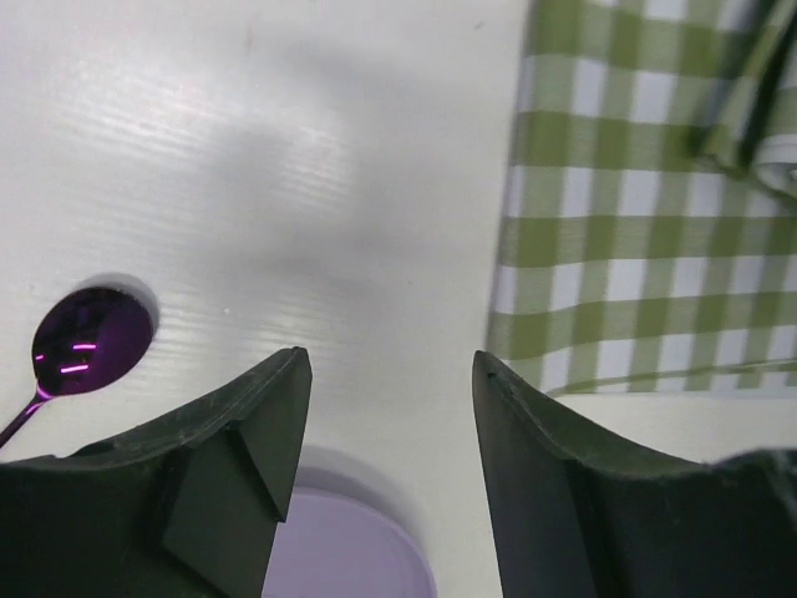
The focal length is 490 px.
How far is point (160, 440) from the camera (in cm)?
7.9
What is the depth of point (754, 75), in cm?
24.3
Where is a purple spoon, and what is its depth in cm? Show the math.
Pixel: (95, 335)
Opposite edges: (41, 322), (82, 393)
Size in pixels = √((82 - 41)² + (393 - 322)²) = 82 px
Real size ≈ 3.3 cm
Distance from the camera = focal length · real size / size in pixels = 490 · 3.3 / 82 = 19.7 cm
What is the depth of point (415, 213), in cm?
24.1
